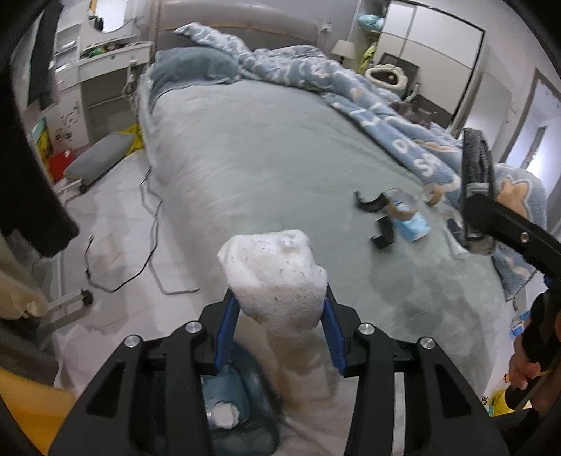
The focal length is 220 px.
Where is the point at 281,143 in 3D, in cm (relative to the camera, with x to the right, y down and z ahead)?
(0.5, -16.7, 38.0)

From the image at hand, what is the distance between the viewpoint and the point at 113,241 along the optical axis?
638 millimetres

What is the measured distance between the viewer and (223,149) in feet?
1.129

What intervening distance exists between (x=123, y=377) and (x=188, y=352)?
1.03 inches

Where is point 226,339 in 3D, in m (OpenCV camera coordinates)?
(-0.021, 0.043, 0.078)

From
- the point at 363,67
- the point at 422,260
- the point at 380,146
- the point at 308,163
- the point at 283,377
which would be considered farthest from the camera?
the point at 363,67

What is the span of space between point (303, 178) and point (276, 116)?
0.276 meters

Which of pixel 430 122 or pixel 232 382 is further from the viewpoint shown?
pixel 430 122

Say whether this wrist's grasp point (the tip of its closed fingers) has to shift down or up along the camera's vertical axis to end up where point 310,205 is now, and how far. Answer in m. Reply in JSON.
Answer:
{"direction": "up", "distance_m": 0.069}

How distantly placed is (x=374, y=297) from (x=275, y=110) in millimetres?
522

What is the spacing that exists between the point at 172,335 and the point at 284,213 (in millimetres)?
207

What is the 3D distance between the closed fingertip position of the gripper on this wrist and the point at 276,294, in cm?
3.7

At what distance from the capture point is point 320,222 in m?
0.253

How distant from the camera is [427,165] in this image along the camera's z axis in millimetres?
391

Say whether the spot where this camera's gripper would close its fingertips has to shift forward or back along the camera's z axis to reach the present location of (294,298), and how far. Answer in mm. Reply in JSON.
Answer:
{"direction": "back", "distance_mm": 36}

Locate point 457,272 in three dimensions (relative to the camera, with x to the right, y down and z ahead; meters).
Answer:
(0.268, 0.059, 0.238)

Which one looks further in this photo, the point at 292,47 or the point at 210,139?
the point at 292,47

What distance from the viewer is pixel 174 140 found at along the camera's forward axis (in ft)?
1.387

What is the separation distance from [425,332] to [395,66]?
7.923 feet

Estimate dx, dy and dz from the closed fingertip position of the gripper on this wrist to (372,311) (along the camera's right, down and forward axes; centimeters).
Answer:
(9.1, 4.2, 5.5)

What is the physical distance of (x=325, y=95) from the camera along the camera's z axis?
0.759 m

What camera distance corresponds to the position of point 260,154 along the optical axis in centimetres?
34.2

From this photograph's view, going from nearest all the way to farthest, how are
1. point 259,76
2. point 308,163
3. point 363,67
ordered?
1. point 308,163
2. point 259,76
3. point 363,67

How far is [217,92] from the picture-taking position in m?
0.589

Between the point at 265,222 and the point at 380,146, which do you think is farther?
the point at 380,146

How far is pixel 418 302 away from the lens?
0.639ft

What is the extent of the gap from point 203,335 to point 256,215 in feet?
0.647
